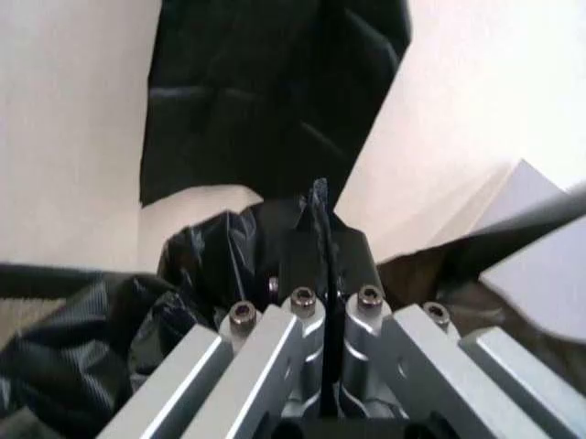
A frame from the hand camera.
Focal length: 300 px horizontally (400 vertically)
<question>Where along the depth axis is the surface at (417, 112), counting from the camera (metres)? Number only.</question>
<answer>0.530</answer>
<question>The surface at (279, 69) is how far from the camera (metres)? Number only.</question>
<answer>0.371</answer>
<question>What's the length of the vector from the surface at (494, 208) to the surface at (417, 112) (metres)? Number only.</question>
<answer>0.325</answer>
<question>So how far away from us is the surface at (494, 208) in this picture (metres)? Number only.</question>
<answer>0.694</answer>
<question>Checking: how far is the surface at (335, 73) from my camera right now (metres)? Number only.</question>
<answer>0.373</answer>
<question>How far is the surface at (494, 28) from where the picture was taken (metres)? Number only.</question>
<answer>0.502</answer>
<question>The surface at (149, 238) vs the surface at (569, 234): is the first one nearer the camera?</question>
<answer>yes</answer>
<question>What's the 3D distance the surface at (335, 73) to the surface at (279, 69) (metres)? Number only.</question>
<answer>0.071</answer>
